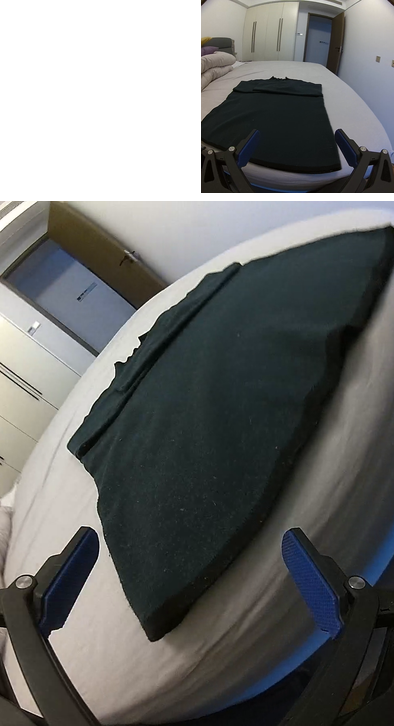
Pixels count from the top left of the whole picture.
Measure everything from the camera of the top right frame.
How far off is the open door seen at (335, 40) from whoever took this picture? 224.8 centimeters
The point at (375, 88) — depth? 101.5 centimeters
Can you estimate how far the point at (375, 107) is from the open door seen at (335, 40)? 223.8 centimeters
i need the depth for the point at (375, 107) 98.7 centimeters
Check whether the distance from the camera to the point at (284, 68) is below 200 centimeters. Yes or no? yes
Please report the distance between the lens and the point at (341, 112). 34.7 centimeters
